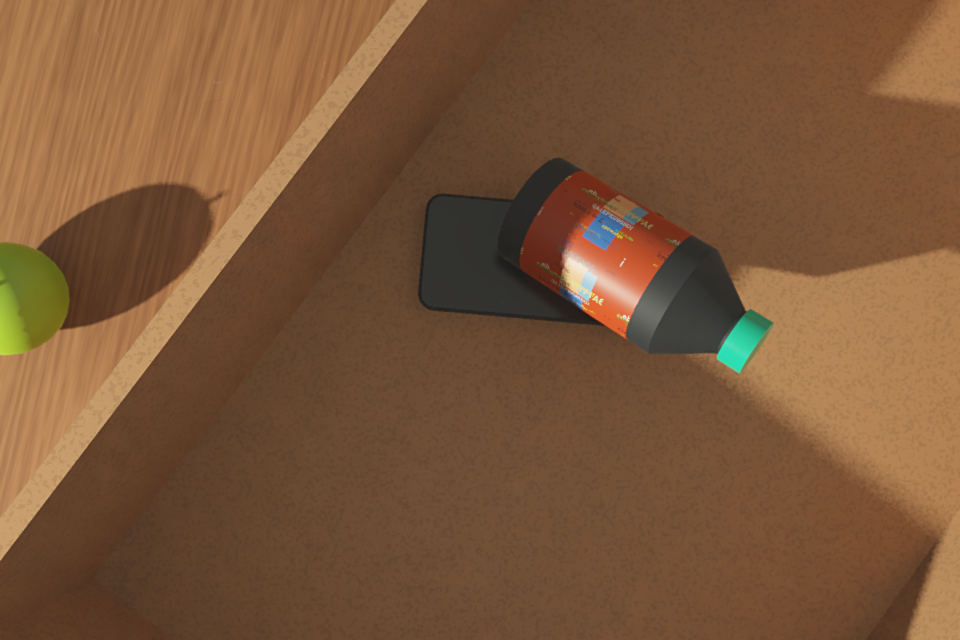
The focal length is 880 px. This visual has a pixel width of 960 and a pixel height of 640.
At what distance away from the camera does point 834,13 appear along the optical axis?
1.726 ft

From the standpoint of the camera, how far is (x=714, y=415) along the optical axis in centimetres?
51.5

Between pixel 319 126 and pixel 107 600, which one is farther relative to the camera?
pixel 107 600

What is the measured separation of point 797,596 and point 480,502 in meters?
0.19

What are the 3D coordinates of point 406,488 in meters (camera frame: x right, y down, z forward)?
(-0.043, 0.098, 0.514)

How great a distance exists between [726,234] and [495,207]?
138 mm

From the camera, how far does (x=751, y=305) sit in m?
0.52

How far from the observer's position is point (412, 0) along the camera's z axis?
0.36 meters

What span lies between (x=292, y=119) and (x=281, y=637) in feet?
1.00

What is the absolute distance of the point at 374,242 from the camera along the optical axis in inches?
20.48

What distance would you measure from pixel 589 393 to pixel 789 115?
204 mm

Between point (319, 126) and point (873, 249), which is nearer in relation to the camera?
point (319, 126)

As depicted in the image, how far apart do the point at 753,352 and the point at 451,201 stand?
0.19 m

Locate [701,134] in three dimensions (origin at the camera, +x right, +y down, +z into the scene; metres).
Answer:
(0.131, -0.110, 0.523)

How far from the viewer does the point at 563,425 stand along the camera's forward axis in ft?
1.69

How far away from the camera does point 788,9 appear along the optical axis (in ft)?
1.73

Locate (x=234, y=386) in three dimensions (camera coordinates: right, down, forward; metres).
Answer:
(-0.141, 0.038, 0.507)

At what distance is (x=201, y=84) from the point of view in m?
0.53

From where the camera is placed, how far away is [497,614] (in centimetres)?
51.0

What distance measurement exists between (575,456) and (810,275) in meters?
0.17
